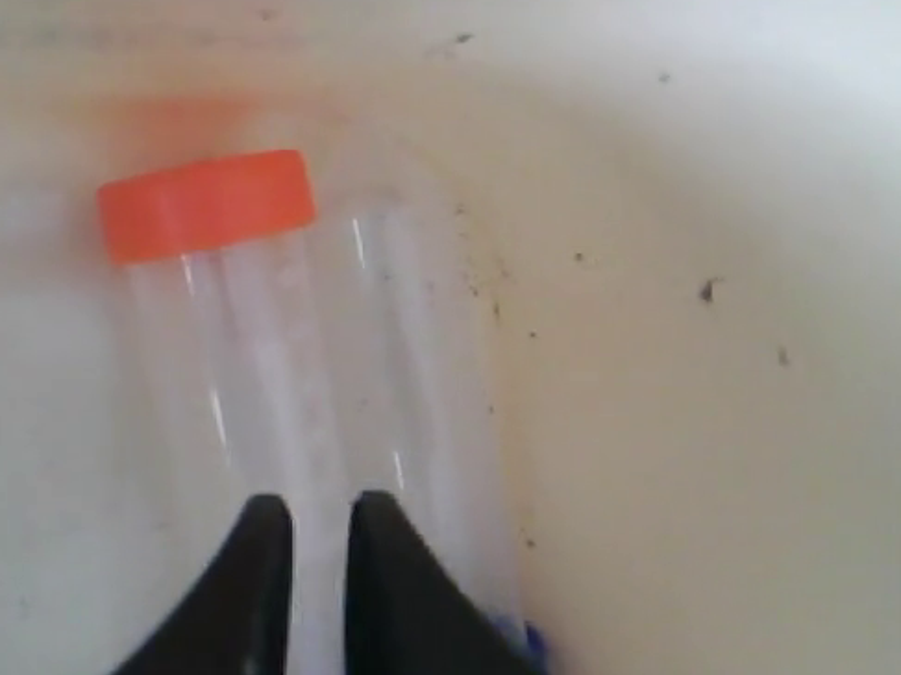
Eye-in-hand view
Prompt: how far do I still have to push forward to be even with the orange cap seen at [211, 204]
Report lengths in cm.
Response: 3.1

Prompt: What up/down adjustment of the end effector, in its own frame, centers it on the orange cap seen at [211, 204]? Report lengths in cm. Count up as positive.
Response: 4.1

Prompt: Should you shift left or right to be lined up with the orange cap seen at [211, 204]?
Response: left

